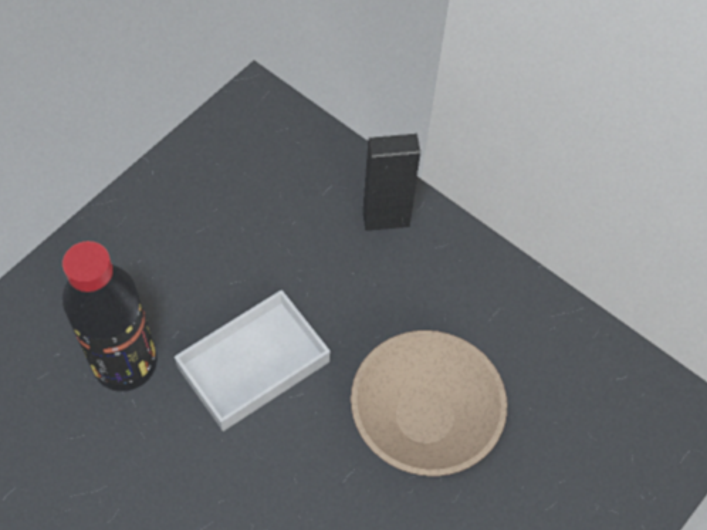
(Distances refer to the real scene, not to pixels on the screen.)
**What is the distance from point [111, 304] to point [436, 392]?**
262mm.

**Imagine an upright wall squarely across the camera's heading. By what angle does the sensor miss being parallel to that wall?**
61 deg.

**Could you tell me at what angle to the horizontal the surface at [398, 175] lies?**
90 deg.

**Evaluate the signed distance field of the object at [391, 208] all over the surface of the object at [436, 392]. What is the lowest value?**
113mm.

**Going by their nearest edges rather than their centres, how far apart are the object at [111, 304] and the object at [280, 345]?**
16mm.

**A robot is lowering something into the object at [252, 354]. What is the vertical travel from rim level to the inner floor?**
17mm.

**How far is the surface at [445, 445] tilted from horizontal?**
39 deg.

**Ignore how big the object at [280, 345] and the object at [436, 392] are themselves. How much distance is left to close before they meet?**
34mm.

